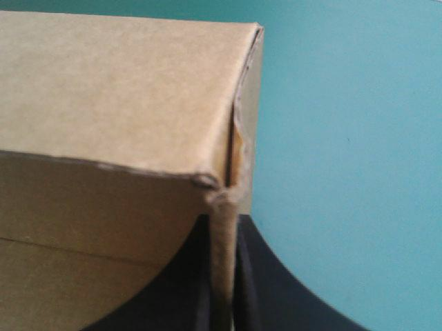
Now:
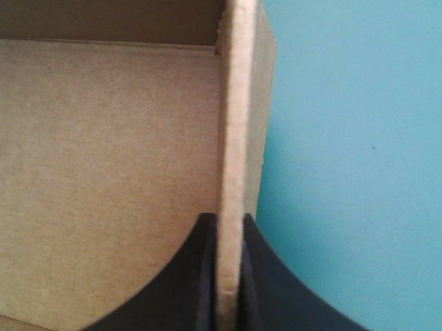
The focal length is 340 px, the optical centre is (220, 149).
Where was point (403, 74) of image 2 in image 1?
[366, 94]
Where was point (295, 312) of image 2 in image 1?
on the gripper
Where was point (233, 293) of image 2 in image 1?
moved
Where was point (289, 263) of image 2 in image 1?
[264, 207]
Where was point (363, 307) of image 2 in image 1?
[314, 245]
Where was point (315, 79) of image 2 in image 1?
[305, 87]
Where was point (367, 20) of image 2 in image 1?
[346, 57]
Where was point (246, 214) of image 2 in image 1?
on the gripper
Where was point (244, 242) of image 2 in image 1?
on the gripper
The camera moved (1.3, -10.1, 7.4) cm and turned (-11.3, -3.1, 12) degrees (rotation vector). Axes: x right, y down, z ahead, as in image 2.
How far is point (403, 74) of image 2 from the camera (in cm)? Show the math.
Same point in image 1: (366, 94)
Lens distortion: small
Corrected for the turn = (366, 94) rotated by (11.3, 3.1, -12) degrees = (375, -15)
Disparity in y = -15 - 74 = -89 px
Pixels from centre = -15 - 149 = -164 px
Depth = (focal length × move down - pixels from centre × move ahead) / disparity = (340 × (-10.1) - (-164) × 7.4) / (-89) = (-3434 - (-1213.6)) / (-89) = -2220.4 / (-89) = 24.9 cm
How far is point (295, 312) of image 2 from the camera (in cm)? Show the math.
Same point in image 1: it moves with the camera, so can't triangulate
Estimated depth ≈ 6.5 cm
